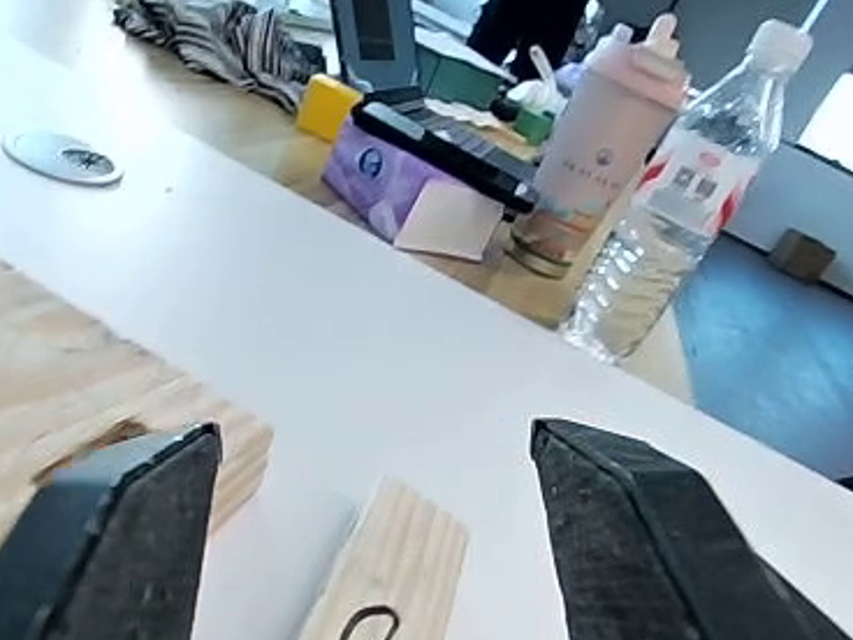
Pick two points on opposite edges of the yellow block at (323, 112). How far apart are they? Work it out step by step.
Actual span ≈ 5.2 cm
Edges: (313, 132), (338, 83)
Apparent span = √((338 − 313)² + (132 − 83)²) = 55 px
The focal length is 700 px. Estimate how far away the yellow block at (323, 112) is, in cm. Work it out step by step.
Distance = focal length × actual span ÷ apparent span = 700 × 5.2 ÷ 55 = 66.2 cm
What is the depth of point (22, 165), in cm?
35.8
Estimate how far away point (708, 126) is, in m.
0.44
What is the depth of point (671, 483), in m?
0.07
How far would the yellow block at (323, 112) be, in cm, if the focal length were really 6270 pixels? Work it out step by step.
Distance = focal length × actual span ÷ apparent span = 6270 × 5.2 ÷ 55 = 592.8 cm
